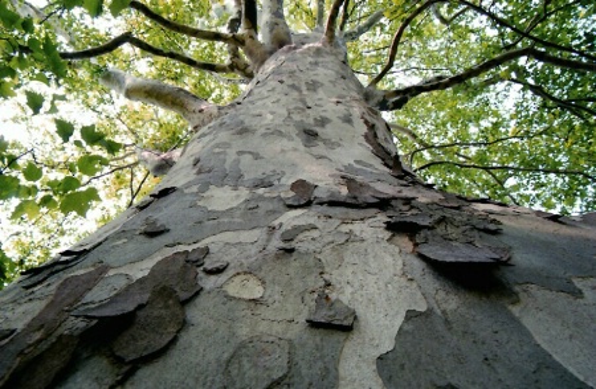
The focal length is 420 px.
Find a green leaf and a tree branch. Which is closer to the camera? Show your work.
Green leaf: at (78, 201), depth ≈ 153.9 cm
Tree branch: at (143, 48), depth ≈ 356.8 cm
Compare the depths: 153.9 < 356.8
Closer to the camera: green leaf
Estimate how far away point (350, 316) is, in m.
0.835
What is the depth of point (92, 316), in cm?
84.0
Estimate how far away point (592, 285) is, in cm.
91.0
